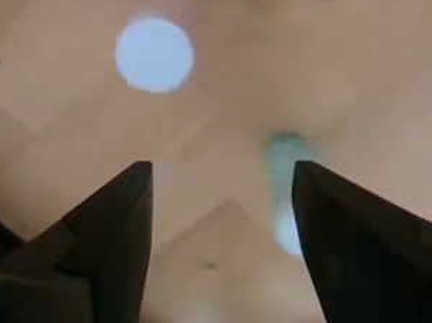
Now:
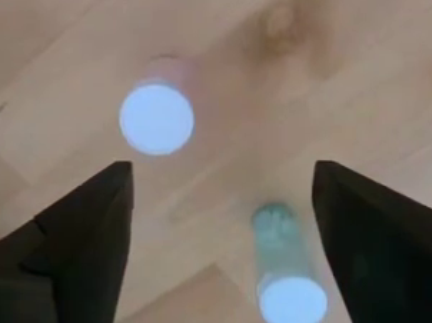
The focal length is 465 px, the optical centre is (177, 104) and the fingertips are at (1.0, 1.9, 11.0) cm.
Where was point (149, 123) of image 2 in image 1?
[148, 61]
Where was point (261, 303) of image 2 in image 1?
[277, 233]
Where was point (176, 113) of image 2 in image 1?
[175, 48]
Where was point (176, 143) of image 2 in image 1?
[178, 79]
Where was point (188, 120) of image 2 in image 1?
[188, 54]
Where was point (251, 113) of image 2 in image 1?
[254, 42]
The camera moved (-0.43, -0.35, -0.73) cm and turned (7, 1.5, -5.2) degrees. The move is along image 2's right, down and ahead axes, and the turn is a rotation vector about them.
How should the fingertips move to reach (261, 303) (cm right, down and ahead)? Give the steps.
In image 1: (277, 233)
Lens distortion: small
With the camera's turn undone = (277, 233) rotated by (-7, -1.5, 5.2) degrees = (253, 304)
Disparity in x = 253 - 261 = -8 px, too small to triangulate
Estimated depth ≈ 18.5 cm
Right of the camera = (x - centre x) · depth / focal length = (261 - 177) · 18.5 / 465 = 3.3 cm
Down from the camera = (y - centre y) · depth / focal length = (303 - 104) · 18.5 / 465 = 7.9 cm
From the fingertips = (right, down, depth) - fingertips = (3.3, 7.9, 18.5) - (1.0, 1.9, 11.0) = (2.3, 6.0, 7.5) cm
Between the fingers? no
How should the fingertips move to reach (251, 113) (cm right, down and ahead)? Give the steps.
In image 1: (254, 42)
Lens distortion: small
With the camera's turn undone = (254, 42) rotated by (-7, -1.5, 5.2) degrees = (244, 106)
Disparity in x = 244 - 251 = -7 px, too small to triangulate
Estimated depth ≈ 22.6 cm
Right of the camera = (x - centre x) · depth / focal length = (251 - 177) · 22.6 / 465 = 3.6 cm
Down from the camera = (y - centre y) · depth / focal length = (113 - 104) · 22.6 / 465 = 0.4 cm
From the fingertips = (right, down, depth) - fingertips = (3.6, 0.4, 22.6) - (1.0, 1.9, 11.0) = (2.6, -1.5, 11.6) cm
Between the fingers? no
